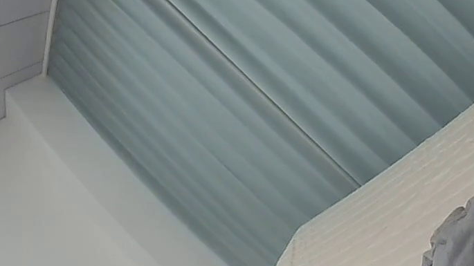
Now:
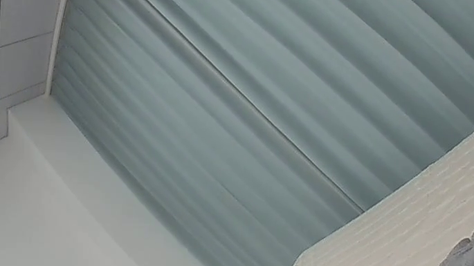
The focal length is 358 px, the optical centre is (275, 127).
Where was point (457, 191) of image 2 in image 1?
[452, 163]
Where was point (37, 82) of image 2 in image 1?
[34, 62]
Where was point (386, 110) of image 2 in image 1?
[383, 85]
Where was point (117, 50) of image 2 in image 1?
[113, 27]
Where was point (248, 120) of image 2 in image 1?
[246, 96]
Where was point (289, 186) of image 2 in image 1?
[287, 162]
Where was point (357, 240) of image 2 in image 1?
[354, 214]
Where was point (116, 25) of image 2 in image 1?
[112, 2]
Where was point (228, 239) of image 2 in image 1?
[226, 215]
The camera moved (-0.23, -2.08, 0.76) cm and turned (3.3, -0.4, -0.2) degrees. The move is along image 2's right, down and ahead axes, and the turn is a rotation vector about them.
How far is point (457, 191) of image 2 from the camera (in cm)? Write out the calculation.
In image 1: (452, 163)
Lens distortion: too large to triangulate
Depth by eye ≈ 99.7 cm
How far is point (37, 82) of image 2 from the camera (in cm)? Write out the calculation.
In image 1: (34, 62)
Lens distortion: too large to triangulate
Depth by eye ≈ 294.3 cm
